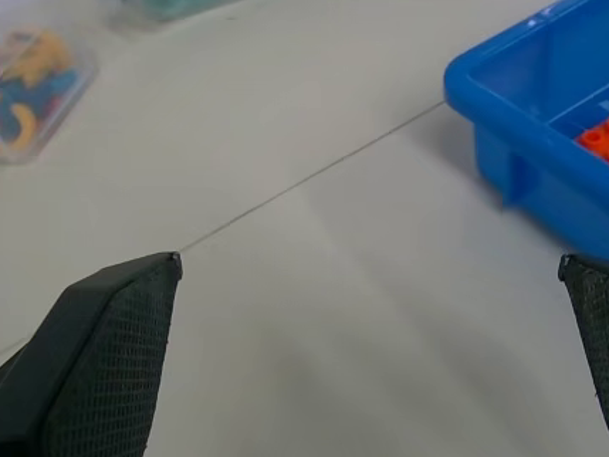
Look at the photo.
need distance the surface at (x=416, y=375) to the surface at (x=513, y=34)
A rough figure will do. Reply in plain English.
roughly 14 centimetres
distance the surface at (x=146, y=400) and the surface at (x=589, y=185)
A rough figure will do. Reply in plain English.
approx 15 centimetres
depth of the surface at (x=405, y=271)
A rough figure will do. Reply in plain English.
The camera is 23 centimetres from the surface at (x=405, y=271).
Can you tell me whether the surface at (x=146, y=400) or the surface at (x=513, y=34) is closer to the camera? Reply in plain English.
The surface at (x=146, y=400) is closer to the camera.
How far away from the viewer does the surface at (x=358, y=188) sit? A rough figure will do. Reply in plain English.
I'd say 27 centimetres.
